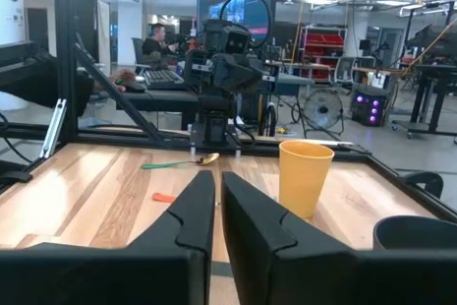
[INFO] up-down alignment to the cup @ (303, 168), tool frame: 16.4 cm down
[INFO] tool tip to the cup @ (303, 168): 39.7 cm
